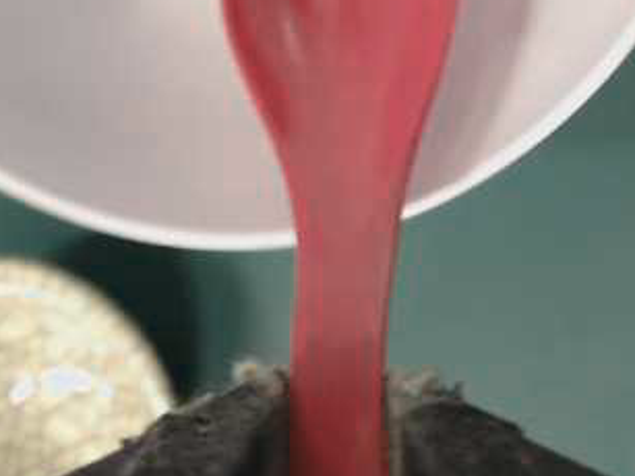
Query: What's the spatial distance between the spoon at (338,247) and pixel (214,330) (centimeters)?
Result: 13.9 cm
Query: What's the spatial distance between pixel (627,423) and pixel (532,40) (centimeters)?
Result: 10.2 cm
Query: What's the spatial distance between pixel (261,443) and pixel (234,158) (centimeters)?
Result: 10.1 cm
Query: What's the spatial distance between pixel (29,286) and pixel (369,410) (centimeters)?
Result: 13.8 cm
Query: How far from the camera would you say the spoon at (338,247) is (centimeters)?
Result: 15.9 cm
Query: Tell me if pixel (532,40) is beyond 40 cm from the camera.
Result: nope
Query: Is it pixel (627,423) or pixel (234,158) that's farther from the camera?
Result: pixel (627,423)
